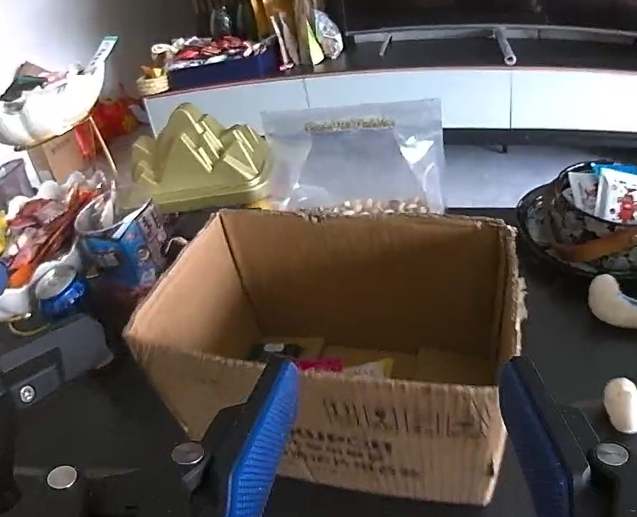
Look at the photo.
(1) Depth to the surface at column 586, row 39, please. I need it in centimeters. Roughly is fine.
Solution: around 128 centimeters
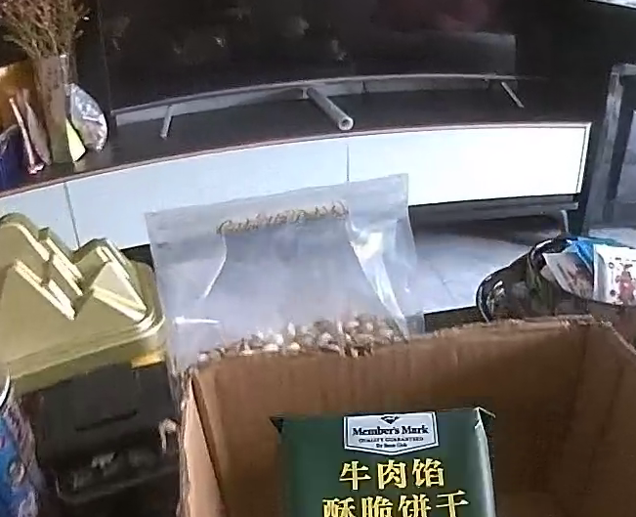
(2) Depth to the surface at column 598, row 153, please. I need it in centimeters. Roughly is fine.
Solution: around 154 centimeters
